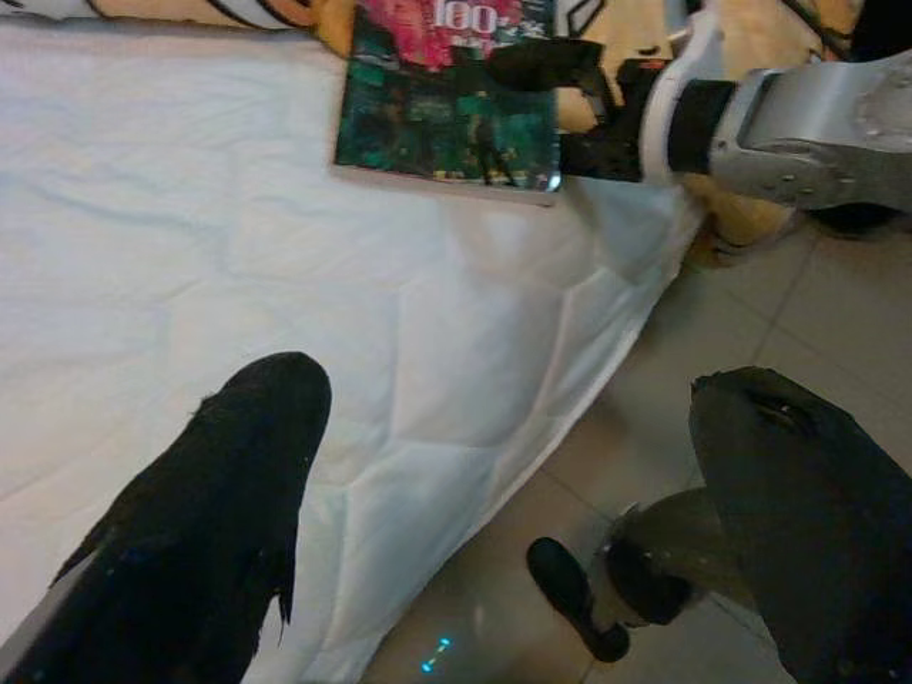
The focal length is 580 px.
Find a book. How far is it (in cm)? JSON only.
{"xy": [425, 117], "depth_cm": 36.3}
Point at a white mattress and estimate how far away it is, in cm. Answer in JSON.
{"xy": [185, 241], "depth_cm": 31.0}
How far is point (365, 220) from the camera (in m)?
0.337
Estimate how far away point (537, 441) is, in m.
0.399
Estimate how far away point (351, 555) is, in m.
0.286
